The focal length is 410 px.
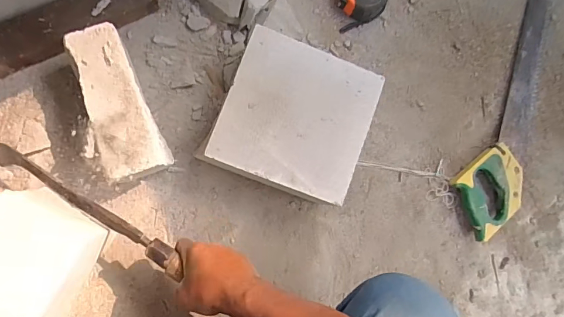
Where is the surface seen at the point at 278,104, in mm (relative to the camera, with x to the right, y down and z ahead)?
(-6, -74, 562)

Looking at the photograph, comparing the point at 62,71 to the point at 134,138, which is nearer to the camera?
the point at 134,138

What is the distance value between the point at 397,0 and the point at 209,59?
344 millimetres

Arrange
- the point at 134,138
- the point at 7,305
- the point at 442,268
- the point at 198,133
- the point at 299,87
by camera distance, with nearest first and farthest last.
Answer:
1. the point at 7,305
2. the point at 134,138
3. the point at 299,87
4. the point at 198,133
5. the point at 442,268

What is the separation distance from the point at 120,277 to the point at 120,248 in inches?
1.70

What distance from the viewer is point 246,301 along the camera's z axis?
1.380 ft

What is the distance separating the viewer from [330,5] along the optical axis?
0.695 m

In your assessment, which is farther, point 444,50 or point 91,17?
point 444,50

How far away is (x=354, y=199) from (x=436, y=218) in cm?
14.9

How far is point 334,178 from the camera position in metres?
0.566

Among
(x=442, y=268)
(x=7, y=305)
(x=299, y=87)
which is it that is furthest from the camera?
(x=442, y=268)

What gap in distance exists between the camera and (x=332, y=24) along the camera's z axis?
694mm

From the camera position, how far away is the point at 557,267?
0.750m

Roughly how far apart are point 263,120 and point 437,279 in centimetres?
41.2

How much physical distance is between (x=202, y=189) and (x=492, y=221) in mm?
488

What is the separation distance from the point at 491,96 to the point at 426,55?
147 mm

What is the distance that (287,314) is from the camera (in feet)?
1.309

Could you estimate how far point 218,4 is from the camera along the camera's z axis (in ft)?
2.020

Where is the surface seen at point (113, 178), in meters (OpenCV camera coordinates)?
(-0.216, 0.025, 0.510)

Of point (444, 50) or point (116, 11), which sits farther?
point (444, 50)

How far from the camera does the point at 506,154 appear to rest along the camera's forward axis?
71.5 centimetres

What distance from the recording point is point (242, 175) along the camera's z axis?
0.651 meters

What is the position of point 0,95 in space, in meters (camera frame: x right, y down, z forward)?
(-0.412, -0.093, 0.577)
